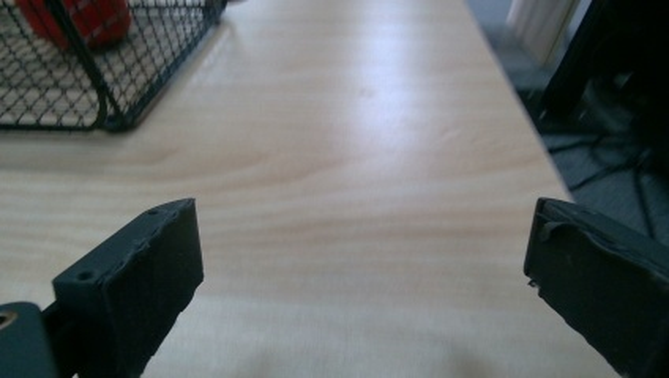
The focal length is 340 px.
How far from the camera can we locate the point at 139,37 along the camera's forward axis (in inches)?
12.11

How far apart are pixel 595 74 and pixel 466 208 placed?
4.498 ft

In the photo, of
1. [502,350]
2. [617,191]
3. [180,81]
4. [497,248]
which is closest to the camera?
[502,350]

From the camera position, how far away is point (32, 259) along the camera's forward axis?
0.14m

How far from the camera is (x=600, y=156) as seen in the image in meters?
1.25

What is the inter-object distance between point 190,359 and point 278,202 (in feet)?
0.24

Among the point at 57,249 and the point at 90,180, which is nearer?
the point at 57,249

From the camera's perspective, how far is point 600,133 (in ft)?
4.21

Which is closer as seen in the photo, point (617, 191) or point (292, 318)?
point (292, 318)

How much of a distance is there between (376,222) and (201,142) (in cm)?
11.2

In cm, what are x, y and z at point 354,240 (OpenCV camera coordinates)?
(0.9, 2.2, 14.5)

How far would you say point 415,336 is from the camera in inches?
4.59

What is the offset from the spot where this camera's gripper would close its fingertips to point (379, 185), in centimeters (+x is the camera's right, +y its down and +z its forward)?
(1.3, -0.8, 5.5)

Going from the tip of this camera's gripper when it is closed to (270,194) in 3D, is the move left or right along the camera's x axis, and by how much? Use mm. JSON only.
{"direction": "left", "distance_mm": 39}

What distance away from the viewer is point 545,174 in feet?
0.56

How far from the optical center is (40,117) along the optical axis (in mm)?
213

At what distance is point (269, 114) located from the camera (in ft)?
0.70

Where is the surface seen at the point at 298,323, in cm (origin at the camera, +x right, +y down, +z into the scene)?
(-1.2, 4.8, 12.1)

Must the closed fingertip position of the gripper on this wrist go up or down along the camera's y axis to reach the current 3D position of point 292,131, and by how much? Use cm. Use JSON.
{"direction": "up", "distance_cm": 4.0}

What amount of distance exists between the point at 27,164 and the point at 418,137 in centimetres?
21.7

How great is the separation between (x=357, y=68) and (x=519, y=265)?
0.580 ft

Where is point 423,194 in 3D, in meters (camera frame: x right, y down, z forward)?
(0.042, 0.003, 0.162)

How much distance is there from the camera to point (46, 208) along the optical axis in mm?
164

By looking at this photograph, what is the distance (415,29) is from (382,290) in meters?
0.25

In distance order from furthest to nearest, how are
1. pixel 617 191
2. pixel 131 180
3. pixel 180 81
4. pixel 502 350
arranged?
1. pixel 617 191
2. pixel 180 81
3. pixel 131 180
4. pixel 502 350

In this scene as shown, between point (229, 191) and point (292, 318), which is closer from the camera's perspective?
point (292, 318)

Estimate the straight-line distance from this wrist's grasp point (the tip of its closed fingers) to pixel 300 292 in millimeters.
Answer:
42
